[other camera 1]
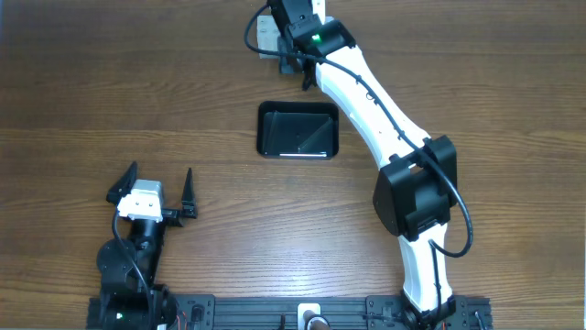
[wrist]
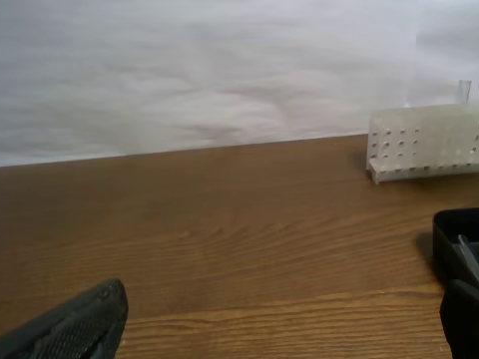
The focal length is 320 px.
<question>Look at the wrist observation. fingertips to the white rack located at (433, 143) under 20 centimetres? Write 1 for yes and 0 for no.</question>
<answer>0</answer>
